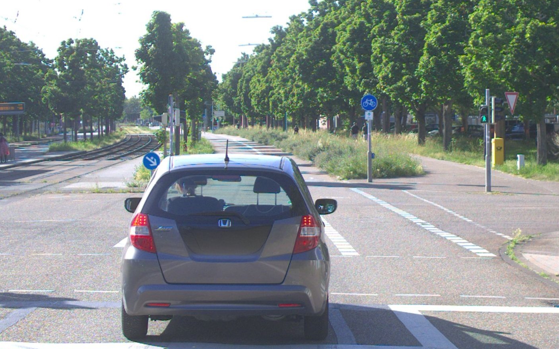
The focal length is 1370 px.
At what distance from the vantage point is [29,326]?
12033mm

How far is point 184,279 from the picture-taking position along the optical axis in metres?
10.3

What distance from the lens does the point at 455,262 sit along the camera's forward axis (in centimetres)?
1929

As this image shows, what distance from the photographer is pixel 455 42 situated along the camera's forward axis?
63.9 meters

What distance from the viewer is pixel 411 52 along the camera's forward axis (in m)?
74.8

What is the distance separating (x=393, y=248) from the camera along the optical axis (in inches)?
851

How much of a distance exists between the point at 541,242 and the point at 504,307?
9359 mm

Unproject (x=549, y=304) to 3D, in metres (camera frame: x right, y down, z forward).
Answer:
(2.86, 1.37, 14.55)

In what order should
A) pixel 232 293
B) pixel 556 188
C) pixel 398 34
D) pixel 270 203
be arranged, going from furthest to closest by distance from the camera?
pixel 398 34, pixel 556 188, pixel 270 203, pixel 232 293

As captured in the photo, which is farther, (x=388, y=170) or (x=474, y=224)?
(x=388, y=170)

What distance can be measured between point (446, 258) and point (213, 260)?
1017 centimetres

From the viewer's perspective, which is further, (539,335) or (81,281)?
(81,281)

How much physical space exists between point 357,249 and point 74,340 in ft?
34.6

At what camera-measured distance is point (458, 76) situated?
211ft

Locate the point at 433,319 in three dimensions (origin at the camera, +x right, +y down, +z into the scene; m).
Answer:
(1.44, 1.35, 12.79)

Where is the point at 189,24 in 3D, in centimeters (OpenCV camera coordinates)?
(-366, -609, 5576)

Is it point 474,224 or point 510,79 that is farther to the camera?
point 510,79

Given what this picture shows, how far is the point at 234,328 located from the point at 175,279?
2.35ft

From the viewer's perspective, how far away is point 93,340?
36.6ft

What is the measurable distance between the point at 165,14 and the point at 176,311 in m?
56.3

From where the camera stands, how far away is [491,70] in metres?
52.6

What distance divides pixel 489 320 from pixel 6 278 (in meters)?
6.28

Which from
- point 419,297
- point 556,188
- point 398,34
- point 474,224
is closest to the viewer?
point 419,297
